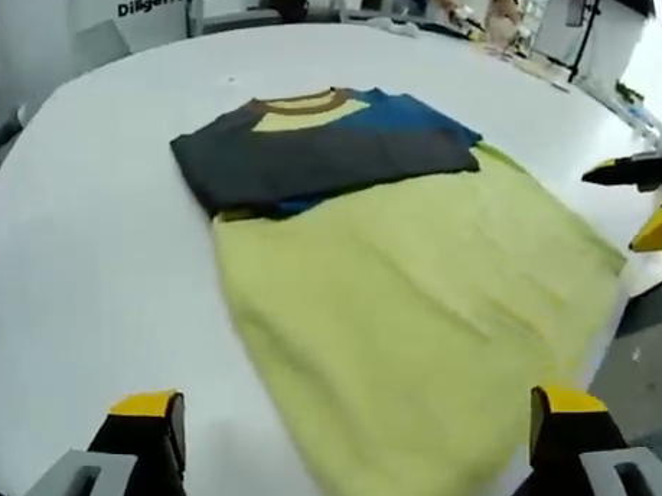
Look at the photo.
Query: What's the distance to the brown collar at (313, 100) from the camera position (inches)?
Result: In this image, the depth of the brown collar at (313, 100) is roughly 14.8 inches.
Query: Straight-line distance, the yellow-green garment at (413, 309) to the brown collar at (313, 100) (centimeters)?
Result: In the real scene, the yellow-green garment at (413, 309) and the brown collar at (313, 100) are separated by 31.4 centimeters, point to point.
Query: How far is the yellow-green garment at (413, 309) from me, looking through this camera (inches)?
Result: The distance between the lens and the yellow-green garment at (413, 309) is 7.3 inches.
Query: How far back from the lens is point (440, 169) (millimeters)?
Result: The range from the camera to point (440, 169) is 290 millimeters.
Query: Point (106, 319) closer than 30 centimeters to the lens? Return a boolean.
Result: True
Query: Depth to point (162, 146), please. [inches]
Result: Along the camera's viewing axis, point (162, 146) is 11.6 inches out.
